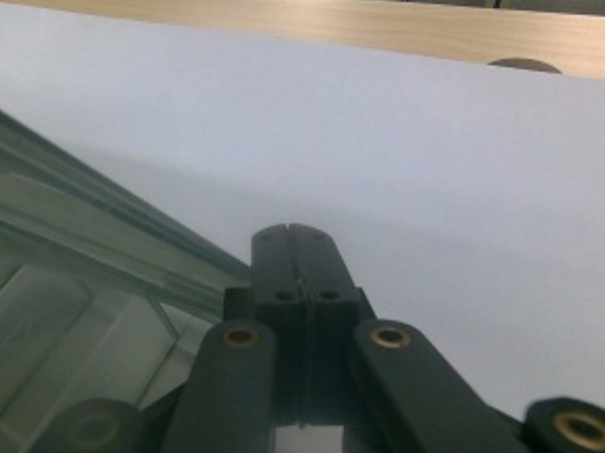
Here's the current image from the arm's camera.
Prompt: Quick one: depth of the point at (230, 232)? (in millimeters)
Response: about 211 millimeters

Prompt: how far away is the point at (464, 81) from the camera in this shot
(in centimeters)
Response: about 26.6 centimeters

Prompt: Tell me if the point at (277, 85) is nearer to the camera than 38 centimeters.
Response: yes

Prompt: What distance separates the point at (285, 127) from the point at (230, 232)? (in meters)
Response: about 0.076 meters

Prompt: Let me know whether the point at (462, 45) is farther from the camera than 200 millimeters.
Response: yes

